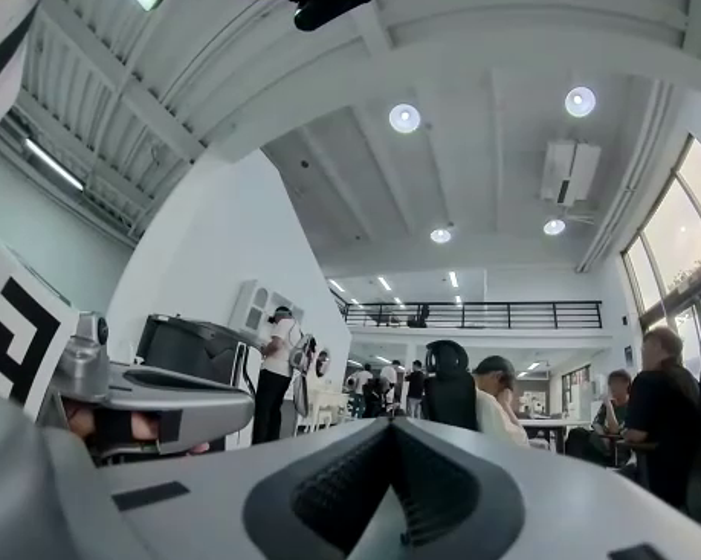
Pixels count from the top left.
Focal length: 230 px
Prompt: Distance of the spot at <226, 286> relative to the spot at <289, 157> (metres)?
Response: 4.29

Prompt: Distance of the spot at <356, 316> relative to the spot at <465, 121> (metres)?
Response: 6.17

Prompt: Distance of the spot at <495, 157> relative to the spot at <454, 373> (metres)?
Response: 5.41

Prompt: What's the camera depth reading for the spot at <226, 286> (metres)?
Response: 2.67

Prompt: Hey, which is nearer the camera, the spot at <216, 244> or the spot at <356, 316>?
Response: spot at <216, 244>

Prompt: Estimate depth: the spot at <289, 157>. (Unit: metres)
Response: 5.60

